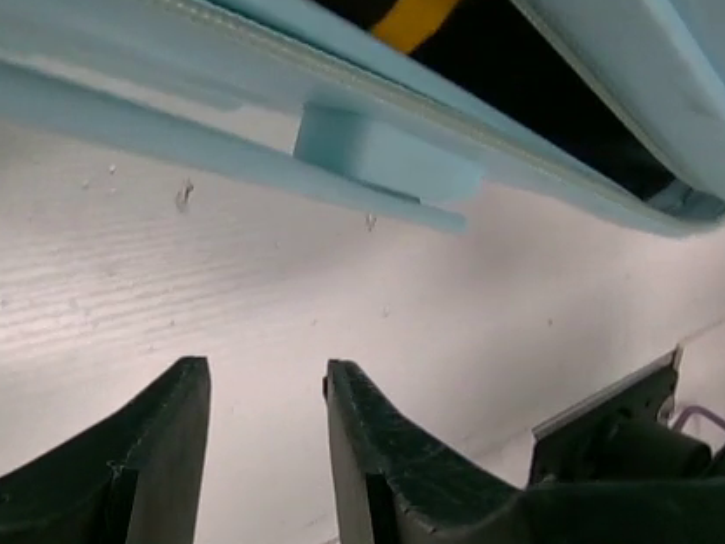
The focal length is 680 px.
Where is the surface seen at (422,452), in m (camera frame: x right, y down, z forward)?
(0.008, 0.024, 0.092)

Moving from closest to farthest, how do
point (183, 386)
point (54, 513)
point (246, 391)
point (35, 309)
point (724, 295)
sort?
point (54, 513) < point (183, 386) < point (35, 309) < point (246, 391) < point (724, 295)

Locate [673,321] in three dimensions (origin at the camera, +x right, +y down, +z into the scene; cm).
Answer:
(24.3, 4.0, 55.9)

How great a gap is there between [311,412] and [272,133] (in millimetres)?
122

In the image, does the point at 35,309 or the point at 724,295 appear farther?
the point at 724,295

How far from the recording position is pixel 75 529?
0.060 m

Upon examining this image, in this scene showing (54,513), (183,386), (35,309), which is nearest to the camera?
(54,513)

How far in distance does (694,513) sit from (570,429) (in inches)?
18.38

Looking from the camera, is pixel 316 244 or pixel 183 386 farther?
pixel 316 244

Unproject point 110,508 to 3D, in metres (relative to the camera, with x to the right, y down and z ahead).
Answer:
(-0.028, 0.026, 0.073)

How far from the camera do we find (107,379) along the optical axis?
22.0 cm

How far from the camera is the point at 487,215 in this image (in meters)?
0.343

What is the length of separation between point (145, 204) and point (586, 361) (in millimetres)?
346

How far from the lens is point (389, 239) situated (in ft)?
0.979

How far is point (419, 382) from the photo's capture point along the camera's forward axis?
1.126 ft

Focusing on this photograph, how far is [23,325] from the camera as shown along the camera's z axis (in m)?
0.195

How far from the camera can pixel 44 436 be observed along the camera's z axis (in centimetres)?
20.9

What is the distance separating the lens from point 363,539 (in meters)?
0.080

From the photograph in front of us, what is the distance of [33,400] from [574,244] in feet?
1.025

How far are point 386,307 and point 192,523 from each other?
19.0 centimetres

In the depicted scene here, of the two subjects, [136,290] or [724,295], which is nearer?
[136,290]

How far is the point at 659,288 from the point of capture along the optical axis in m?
0.521

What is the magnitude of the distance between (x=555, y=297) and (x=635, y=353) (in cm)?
14.7
